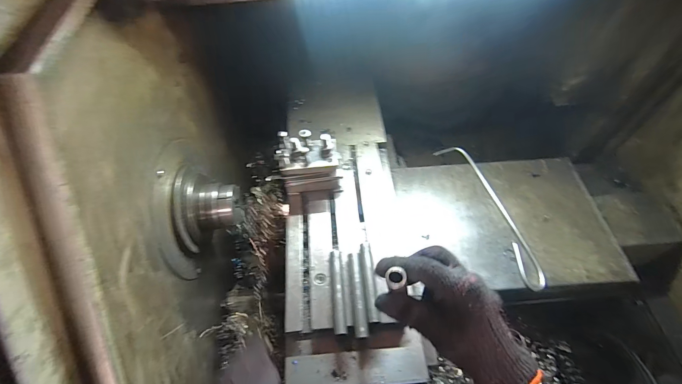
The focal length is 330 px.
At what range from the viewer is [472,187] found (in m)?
0.730

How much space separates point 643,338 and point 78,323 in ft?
3.200

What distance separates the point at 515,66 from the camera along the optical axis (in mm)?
950

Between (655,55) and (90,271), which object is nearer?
(90,271)

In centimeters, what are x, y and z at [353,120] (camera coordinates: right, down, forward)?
(2.8, -15.9, 74.2)

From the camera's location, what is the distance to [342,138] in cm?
69.8

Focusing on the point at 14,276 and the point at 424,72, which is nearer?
the point at 14,276

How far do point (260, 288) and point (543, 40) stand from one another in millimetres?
908

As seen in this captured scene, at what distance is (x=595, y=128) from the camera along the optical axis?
84.0 cm

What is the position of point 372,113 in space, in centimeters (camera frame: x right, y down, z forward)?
(7.1, -17.6, 75.0)

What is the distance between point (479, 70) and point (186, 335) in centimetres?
102.5

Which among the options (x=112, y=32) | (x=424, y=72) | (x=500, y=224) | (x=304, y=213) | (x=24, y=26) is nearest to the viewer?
(x=24, y=26)

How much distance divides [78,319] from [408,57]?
3.576 ft

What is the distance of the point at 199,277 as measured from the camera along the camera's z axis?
56.7 centimetres

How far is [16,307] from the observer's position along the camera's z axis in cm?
23.4

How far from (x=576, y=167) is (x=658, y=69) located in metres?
0.251

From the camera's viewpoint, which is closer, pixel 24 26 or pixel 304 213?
pixel 24 26

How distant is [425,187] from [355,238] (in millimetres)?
243

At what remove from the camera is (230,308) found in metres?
0.640

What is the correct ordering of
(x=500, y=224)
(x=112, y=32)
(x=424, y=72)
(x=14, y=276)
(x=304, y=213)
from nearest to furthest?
(x=14, y=276), (x=112, y=32), (x=304, y=213), (x=500, y=224), (x=424, y=72)

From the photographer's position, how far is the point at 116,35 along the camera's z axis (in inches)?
15.59

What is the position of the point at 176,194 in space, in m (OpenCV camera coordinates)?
(-0.244, 0.004, 0.495)

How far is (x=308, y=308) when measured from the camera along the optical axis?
517mm
